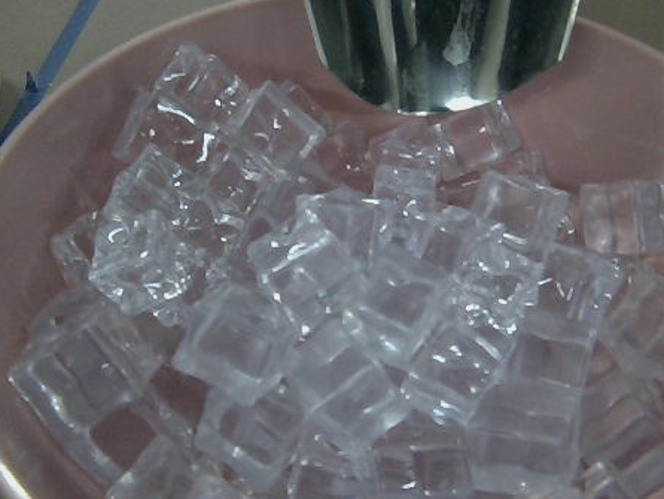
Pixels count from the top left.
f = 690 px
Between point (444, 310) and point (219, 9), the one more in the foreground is point (444, 310).
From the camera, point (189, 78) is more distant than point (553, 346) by 2.8 centimeters.
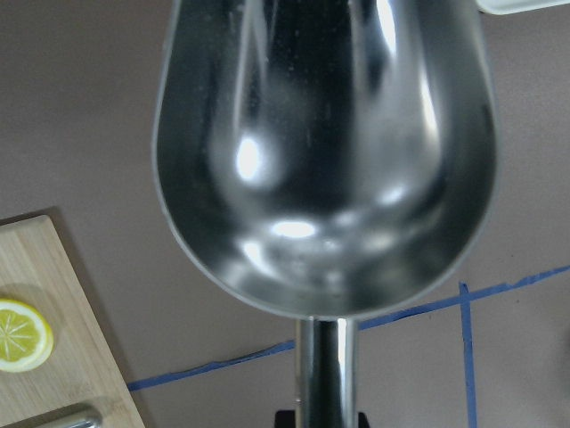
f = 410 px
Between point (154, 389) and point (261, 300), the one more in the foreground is point (261, 300).
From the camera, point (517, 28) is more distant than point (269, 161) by 22.6 centimeters.
